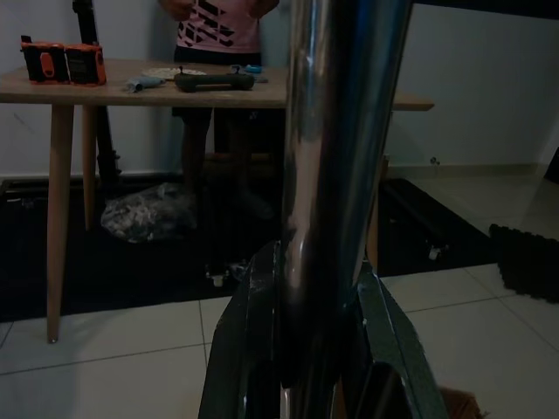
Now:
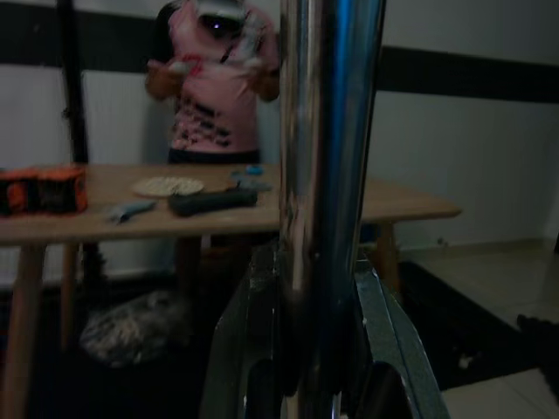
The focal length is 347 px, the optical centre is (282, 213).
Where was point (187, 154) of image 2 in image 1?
[192, 52]
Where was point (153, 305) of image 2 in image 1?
[162, 194]
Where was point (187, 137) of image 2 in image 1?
[192, 35]
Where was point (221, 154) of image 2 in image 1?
[224, 53]
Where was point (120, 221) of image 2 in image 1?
[135, 90]
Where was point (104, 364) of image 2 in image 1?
[122, 239]
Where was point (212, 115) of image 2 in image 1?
[216, 13]
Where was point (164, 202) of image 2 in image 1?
[172, 83]
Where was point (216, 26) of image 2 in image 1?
out of view
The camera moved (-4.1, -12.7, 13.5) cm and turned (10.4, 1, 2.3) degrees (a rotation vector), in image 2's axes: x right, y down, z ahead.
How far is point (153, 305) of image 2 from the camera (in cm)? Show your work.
In image 1: (162, 194)
Lens distortion: small
Without the rotation = (162, 194) rotated by (-10.4, -1, -2.3) degrees = (155, 262)
Shift in y = 262 − 305 = -43 px
Pixels from centre = 262 − 213 = 49 px
Depth = (focal length × move down − pixels from centre × move ahead) / shift = (347 × (-12.7) − 49 × 13.5) / (-43) = (-4406.9 − 661.5) / (-43) = -5068.4 / (-43) = 117.9 cm
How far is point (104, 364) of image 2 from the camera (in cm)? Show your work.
In image 1: (122, 239)
Lens distortion: small
Without the rotation = (122, 239) rotated by (-10.4, -1, -2.3) degrees = (112, 311)
Shift in y = 311 − 364 = -53 px
Pixels from centre = 311 − 213 = 98 px
Depth = (focal length × move down − pixels from centre × move ahead) / shift = (347 × (-12.7) − 98 × 13.5) / (-53) = (-4406.9 − 1323) / (-53) = -5729.9 / (-53) = 108.1 cm
